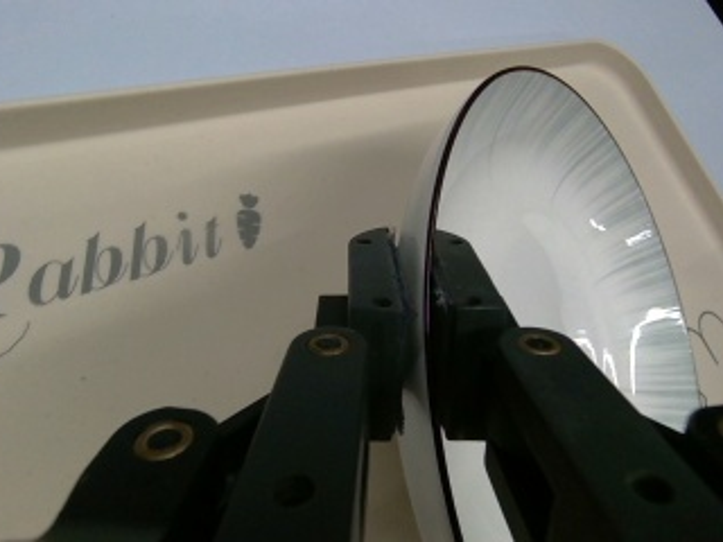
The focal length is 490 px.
Q1. Compute the depth of the tray at (120, 145) in camera coordinates. [inches] Round it.
A1. 6

Q2. What is the distance between the camera and pixel (114, 339) in inches? Round it.
A2. 6

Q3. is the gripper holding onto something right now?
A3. yes, it's gripping a dish

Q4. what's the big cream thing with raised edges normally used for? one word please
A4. carrying

Q5. Any idea how far pixel (147, 303) is from the tray at (120, 145) in inches? Round it.
A5. 2

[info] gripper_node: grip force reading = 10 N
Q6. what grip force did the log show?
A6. the log showed a grip force of 10 N.

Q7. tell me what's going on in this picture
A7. a black two-fingered gripper is pinching the rim of a shiny white bowl or plate with a dark edge. behind it is a cream tray with grey lettering and a little carrot printed on it. the tray sits on a pale bluish surface.

